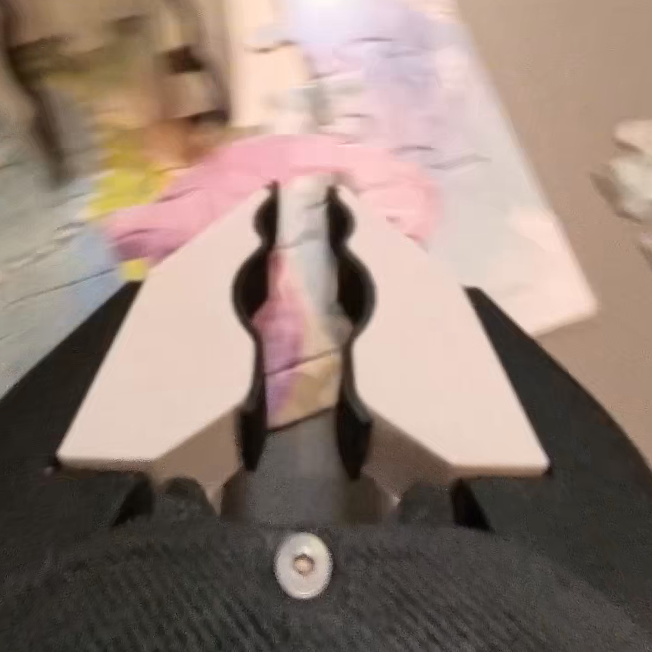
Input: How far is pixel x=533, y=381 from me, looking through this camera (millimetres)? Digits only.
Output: 79
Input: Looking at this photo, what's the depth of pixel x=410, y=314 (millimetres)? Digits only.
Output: 89
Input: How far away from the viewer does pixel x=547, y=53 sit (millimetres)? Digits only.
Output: 163
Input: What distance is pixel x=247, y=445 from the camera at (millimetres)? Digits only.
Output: 78
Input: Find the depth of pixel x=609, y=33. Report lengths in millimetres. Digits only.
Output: 165
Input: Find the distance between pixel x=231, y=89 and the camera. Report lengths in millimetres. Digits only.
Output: 141
